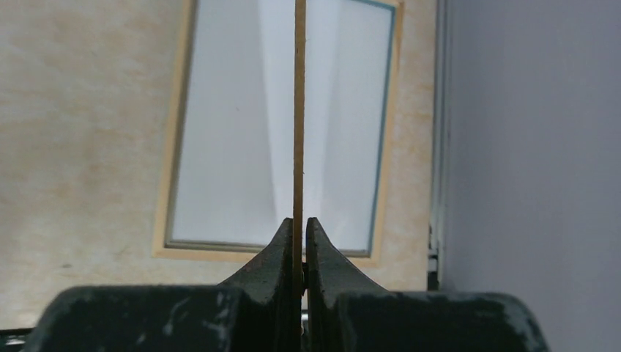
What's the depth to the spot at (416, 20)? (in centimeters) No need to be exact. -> I'd say 54 centimeters.
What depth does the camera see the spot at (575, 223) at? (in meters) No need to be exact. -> Roughly 0.38 meters from the viewpoint.
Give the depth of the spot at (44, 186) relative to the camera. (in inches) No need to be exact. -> It's 16 inches away.
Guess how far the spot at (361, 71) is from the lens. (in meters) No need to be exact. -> It's 0.52 meters away.
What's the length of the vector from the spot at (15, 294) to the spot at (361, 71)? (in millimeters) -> roughly 573 millimeters
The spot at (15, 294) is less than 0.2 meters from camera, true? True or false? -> false
